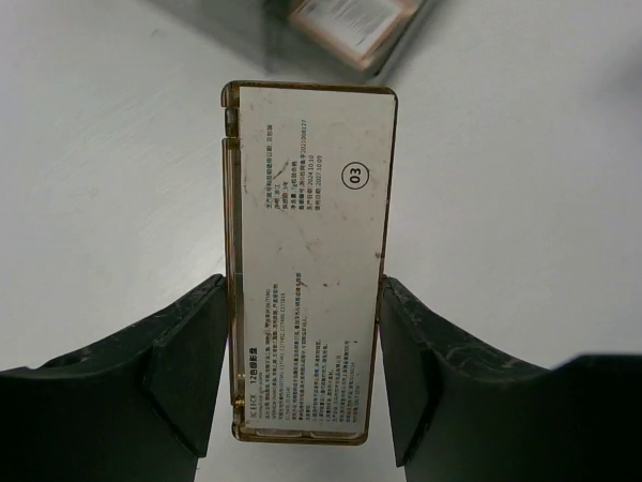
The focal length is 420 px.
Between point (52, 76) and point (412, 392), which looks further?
point (52, 76)

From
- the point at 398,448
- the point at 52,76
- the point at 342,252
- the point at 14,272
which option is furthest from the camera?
the point at 52,76

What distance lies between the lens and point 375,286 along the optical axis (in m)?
0.15

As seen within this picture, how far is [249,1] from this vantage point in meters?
0.27

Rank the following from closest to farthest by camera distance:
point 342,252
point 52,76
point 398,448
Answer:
point 398,448, point 342,252, point 52,76

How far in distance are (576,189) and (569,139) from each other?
42 mm

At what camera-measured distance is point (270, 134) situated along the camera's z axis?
133 mm

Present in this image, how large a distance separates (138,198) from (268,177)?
202 millimetres

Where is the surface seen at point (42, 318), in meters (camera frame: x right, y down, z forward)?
(-0.189, 0.052, 0.281)

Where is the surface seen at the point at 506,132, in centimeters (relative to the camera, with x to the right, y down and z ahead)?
(14.9, -8.7, 33.5)

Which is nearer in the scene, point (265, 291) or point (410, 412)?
point (410, 412)

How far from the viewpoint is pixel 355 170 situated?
141 millimetres

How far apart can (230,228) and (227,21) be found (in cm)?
22.0

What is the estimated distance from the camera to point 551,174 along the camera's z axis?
32.9 cm

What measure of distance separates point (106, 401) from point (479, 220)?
11.73 inches

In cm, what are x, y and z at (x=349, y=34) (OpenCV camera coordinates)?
(2.1, -15.3, 31.0)

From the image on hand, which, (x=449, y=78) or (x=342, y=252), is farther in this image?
(x=449, y=78)

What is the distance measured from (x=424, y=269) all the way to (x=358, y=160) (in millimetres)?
183

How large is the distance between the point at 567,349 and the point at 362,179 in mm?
245

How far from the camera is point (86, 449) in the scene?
0.06m

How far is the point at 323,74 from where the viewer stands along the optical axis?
33.4cm

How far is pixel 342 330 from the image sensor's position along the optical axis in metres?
0.16

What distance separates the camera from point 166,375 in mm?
87
